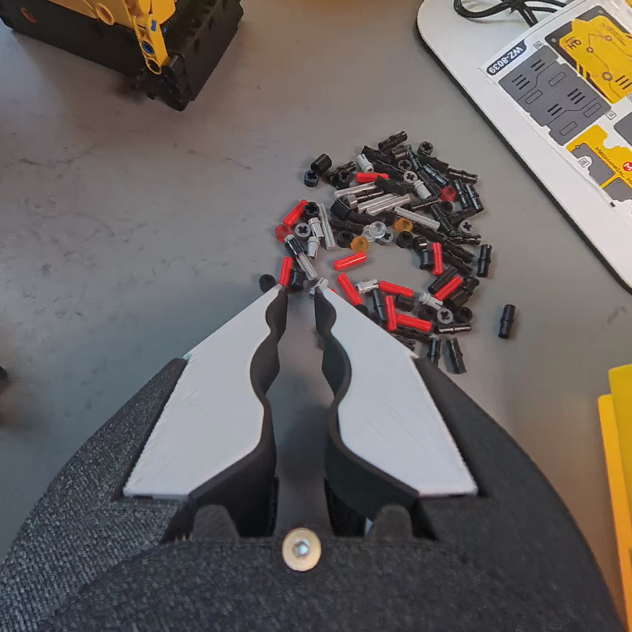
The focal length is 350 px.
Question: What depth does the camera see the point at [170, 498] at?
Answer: roughly 2.4 in

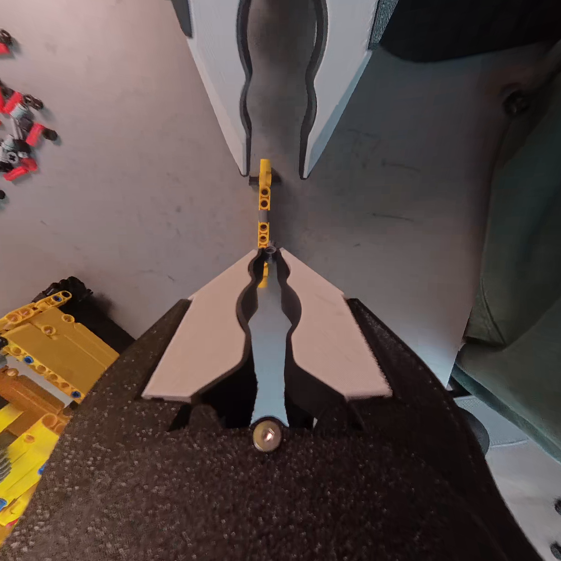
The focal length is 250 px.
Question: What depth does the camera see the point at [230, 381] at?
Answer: roughly 2.7 in

